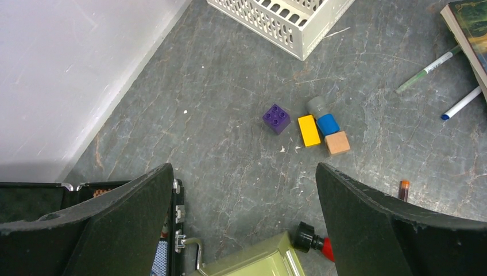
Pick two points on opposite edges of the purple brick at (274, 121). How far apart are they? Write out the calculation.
True span ≈ 3.5 cm
Edge pixels: (269, 127), (284, 111)
Span in the image = √((284 - 269)² + (127 - 111)²) = 22 px
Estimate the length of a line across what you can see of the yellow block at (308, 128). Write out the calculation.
True span ≈ 5.2 cm
Edge pixels: (305, 116), (313, 146)
Span in the image = √((313 - 305)² + (146 - 116)²) = 31 px
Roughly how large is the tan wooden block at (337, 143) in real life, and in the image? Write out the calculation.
True span ≈ 3.3 cm
Edge pixels: (327, 147), (347, 140)
Span in the image = √((347 - 327)² + (147 - 140)²) = 21 px
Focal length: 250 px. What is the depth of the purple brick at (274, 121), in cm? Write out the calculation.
Depth = focal length × true span / span in the image = 250 × 3.5 / 22 = 39.8 cm
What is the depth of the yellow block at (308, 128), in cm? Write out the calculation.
Depth = focal length × true span / span in the image = 250 × 5.2 / 31 = 41.9 cm
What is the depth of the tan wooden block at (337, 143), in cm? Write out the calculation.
Depth = focal length × true span / span in the image = 250 × 3.3 / 21 = 39.3 cm
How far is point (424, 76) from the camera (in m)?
0.400
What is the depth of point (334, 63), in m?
0.439
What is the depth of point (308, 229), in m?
0.356
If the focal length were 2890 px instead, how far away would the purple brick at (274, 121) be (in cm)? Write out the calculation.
Depth = focal length × true span / span in the image = 2890 × 3.5 / 22 = 459.8 cm
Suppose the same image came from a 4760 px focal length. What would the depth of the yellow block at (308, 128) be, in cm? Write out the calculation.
Depth = focal length × true span / span in the image = 4760 × 5.2 / 31 = 798.5 cm
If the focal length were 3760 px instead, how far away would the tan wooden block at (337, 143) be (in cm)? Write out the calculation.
Depth = focal length × true span / span in the image = 3760 × 3.3 / 21 = 590.9 cm
